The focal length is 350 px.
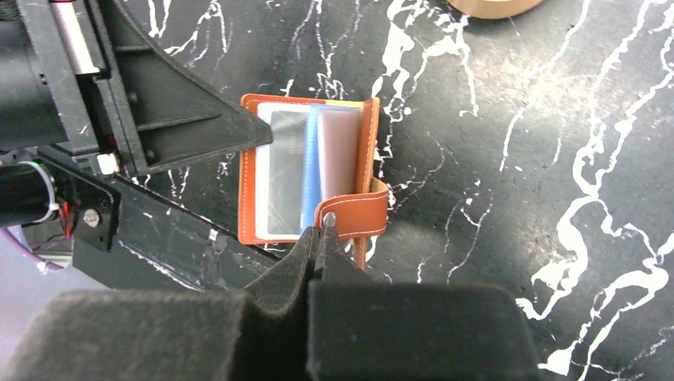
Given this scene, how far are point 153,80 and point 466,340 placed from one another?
0.199 m

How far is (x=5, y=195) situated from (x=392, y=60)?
371 millimetres

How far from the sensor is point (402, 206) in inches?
9.68

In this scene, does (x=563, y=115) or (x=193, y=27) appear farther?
(x=193, y=27)

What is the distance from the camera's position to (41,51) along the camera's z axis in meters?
0.141

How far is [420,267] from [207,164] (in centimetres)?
19.5

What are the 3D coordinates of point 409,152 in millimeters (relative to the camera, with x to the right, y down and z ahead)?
(50, -29, 237)

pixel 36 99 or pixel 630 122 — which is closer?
pixel 36 99

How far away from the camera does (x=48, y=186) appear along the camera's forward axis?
35.0 centimetres

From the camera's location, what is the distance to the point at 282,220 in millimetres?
226

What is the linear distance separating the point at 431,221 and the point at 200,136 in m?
0.160

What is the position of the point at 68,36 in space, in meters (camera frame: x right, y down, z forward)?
(-0.116, -0.068, 0.147)

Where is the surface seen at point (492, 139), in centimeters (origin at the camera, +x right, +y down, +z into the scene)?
(9.8, -3.5, 21.8)

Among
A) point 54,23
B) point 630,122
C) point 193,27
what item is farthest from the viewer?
point 193,27

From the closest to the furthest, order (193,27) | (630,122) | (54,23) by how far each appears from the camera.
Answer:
(54,23), (630,122), (193,27)

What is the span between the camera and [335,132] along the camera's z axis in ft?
0.603

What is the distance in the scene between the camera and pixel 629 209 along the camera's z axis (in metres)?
0.200

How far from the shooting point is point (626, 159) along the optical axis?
0.643 ft

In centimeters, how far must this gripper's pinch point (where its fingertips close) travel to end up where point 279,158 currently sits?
8.8

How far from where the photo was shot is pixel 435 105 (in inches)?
8.90

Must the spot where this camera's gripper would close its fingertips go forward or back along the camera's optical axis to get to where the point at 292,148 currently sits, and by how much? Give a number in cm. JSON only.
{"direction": "forward", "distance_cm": 7.3}

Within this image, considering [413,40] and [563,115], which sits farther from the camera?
[413,40]

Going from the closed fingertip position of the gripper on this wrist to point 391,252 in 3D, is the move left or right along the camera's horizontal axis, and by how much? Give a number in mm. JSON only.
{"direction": "right", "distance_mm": 48}

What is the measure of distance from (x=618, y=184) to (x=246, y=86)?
0.259 metres

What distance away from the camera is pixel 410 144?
0.775ft

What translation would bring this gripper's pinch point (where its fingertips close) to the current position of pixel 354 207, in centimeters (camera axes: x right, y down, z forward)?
(1.6, -1.1, 1.2)

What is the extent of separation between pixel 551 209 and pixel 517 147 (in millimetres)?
45
